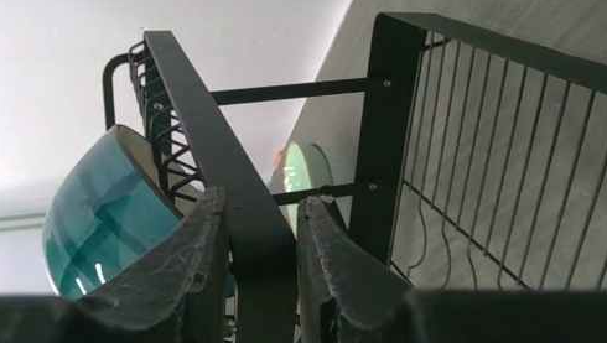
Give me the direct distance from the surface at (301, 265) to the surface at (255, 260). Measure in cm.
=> 1.5 centimetres
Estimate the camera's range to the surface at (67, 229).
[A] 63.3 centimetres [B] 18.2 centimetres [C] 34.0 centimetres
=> [B] 18.2 centimetres
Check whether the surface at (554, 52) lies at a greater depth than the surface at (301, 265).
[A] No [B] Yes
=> [B] Yes
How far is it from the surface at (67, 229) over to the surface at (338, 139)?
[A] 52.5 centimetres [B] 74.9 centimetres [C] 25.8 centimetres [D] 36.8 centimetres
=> [A] 52.5 centimetres
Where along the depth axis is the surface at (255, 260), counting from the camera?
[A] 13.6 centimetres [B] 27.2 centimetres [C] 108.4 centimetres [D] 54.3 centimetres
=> [A] 13.6 centimetres
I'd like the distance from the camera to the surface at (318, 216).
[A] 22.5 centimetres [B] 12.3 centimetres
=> [B] 12.3 centimetres
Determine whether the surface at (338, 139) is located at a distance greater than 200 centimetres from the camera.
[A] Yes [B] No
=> [B] No
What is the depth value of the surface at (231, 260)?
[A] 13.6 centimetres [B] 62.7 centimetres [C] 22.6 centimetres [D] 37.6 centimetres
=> [A] 13.6 centimetres
